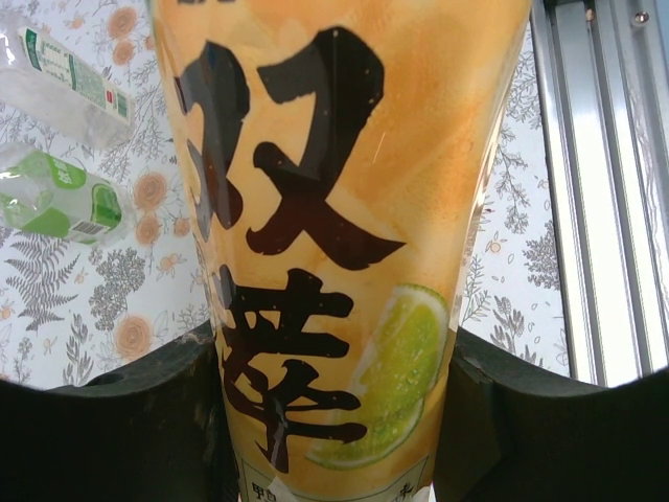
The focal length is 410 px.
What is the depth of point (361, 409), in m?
0.079
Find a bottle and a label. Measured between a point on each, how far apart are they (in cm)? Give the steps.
Bottle: at (47, 83), depth ≈ 34.1 cm
Label: at (49, 58), depth ≈ 34.5 cm
Offset across the image ≈ 2.3 cm
Depth offset = 34.5 − 34.1 = 0.4 cm
Total distance = √(offset across the image² + depth offset²) = √(2.3² + 0.4²) = 2.3 cm
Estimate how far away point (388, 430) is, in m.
0.084
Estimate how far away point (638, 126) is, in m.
0.315
